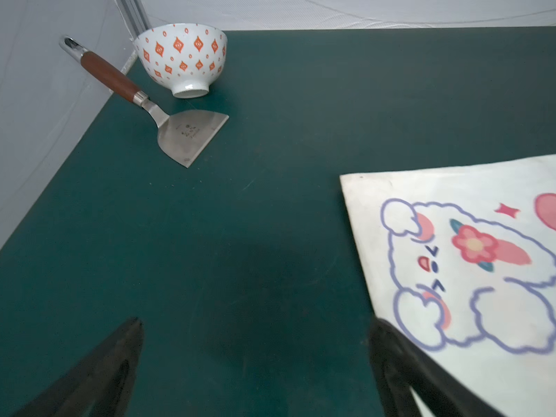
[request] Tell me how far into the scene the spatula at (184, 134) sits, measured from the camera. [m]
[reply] The depth is 0.287 m.
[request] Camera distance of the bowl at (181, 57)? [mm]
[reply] About 254 mm from the camera.
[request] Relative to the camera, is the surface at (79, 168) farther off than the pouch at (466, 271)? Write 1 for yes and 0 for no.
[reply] 1
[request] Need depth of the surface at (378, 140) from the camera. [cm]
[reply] It's roughly 27.3 cm from the lens.
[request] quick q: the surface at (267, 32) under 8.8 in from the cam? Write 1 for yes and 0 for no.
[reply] 0
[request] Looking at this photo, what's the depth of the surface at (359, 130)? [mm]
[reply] I'd estimate 282 mm.
